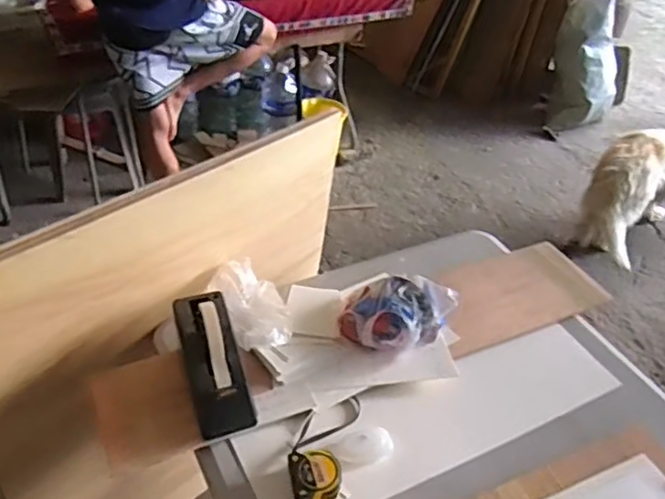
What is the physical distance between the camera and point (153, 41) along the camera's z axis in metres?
1.890

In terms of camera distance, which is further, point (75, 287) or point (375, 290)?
point (375, 290)

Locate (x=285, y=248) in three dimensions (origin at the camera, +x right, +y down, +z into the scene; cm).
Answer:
(-9.1, -0.3, 123.0)

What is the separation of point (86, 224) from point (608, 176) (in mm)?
1916

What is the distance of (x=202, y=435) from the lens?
2.804 feet

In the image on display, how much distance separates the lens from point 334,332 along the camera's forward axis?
3.325 ft

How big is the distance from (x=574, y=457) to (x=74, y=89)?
188.3cm

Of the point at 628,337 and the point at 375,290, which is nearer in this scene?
the point at 375,290

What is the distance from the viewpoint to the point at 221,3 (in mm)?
2011

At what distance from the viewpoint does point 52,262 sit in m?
0.817

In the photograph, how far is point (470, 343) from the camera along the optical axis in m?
1.051

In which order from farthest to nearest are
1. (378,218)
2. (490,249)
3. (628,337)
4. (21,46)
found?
(378,218) → (628,337) → (21,46) → (490,249)

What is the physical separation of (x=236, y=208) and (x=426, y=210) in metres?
1.653

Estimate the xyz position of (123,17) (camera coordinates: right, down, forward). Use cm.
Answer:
(-59.9, -66.5, 182.7)

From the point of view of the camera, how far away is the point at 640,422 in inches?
39.81

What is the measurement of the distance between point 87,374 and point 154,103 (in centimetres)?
130.9

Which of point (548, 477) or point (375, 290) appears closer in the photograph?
point (548, 477)

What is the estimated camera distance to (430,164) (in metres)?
2.864

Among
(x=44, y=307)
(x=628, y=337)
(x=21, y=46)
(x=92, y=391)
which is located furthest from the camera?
(x=628, y=337)

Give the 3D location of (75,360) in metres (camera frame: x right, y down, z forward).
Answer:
(-0.383, 0.166, 0.948)

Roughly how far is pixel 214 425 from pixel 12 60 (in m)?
1.580

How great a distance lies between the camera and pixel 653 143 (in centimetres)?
229.7

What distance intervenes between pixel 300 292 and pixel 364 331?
0.136 meters
